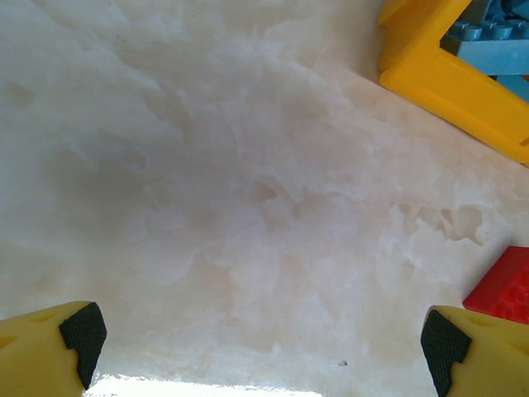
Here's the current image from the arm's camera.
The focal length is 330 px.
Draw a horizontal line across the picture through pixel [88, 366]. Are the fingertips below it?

No.

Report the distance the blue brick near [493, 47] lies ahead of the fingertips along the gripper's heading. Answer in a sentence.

Along the gripper's pointing direction, the blue brick near [493, 47] lies ahead of the fingertips by 0.127 m.

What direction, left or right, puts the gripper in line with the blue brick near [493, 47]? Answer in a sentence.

The lateral correction needed for the blue brick near [493, 47] is to the right.

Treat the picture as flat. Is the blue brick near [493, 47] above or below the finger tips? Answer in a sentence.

The blue brick near [493, 47] appears above the finger tips in the picture.

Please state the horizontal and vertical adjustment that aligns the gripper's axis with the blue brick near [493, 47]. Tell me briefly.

It's 0.126 m right and 0.070 m up.

